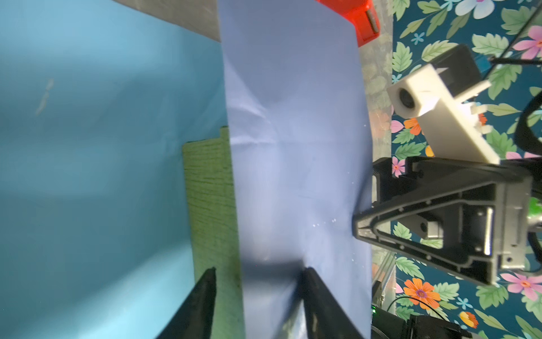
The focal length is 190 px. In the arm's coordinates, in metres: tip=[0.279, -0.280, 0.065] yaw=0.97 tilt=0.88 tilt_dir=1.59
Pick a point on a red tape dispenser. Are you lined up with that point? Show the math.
Red tape dispenser: at (356, 11)
Going straight down, the gripper lands at: (258, 281)
Error right in the image ≈ 0.121 m
Error up in the image ≈ 0.188 m
Image right, in the arm's axes = (cos(yaw), sin(yaw)) = (cos(0.97), sin(0.97)) = (0.565, 0.825)
Image up, in the arm's axes = (-sin(yaw), cos(yaw)) = (-0.825, 0.565)
Move = error right × image right + error up × image up = 0.121 × (0.565, 0.825) + 0.188 × (-0.825, 0.565) = (-0.087, 0.206) m
Target = tip + move = (0.279, -0.280) + (-0.087, 0.206) = (0.192, -0.074) m
Length of the move = √((-0.087)² + 0.206²) = 0.224 m
Lined up (within 0.02 m)? 0.224 ≥ 0.02, so no
